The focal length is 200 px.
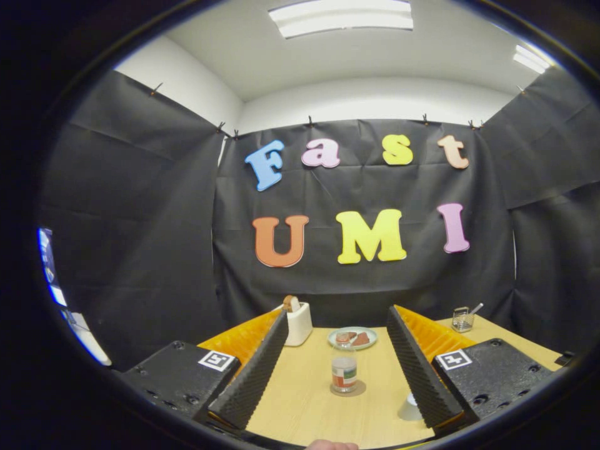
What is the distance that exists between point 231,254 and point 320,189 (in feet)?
2.15

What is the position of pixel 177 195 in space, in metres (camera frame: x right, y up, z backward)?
(-0.708, 0.196, -1.013)

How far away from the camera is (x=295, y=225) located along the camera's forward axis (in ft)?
3.60

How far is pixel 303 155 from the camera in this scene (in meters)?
1.26

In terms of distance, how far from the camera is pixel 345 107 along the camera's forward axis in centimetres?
158.0

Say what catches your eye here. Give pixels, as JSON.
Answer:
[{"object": "table", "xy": [306, 400]}, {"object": "coaster", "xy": [360, 387]}, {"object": "cup", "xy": [411, 406]}]

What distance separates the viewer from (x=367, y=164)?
3.738 feet

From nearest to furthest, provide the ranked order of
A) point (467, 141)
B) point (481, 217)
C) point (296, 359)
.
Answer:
point (296, 359) < point (481, 217) < point (467, 141)

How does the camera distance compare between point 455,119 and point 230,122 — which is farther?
point 230,122

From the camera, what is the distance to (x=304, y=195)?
1.15 m

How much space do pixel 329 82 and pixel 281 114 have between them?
0.79 meters

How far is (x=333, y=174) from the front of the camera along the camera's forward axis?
1.16 metres

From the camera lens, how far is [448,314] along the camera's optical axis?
0.75m

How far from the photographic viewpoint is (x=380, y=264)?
3.017 feet

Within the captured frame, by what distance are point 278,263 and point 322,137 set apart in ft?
3.23

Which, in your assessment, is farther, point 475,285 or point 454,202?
point 454,202

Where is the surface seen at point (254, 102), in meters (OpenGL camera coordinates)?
(-0.646, 1.706, -2.055)

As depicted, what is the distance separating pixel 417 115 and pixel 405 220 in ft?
3.94
